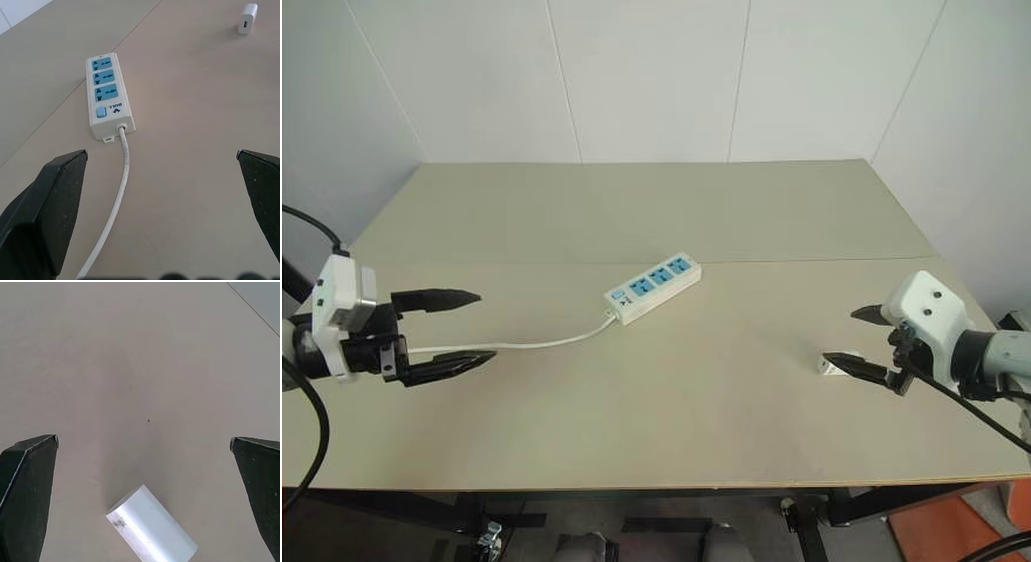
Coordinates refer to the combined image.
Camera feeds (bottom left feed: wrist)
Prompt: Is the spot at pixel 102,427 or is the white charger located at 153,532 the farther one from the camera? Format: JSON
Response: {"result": "spot at pixel 102,427"}

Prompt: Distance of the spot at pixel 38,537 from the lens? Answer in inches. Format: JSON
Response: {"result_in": 3.0}

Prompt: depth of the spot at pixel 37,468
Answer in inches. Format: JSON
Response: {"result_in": 3.2}

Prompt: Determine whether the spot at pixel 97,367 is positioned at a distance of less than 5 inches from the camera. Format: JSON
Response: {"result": false}

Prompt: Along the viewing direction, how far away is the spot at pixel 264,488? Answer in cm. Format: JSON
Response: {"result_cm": 8.6}

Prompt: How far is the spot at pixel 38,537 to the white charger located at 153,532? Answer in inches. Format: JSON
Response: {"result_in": 4.3}

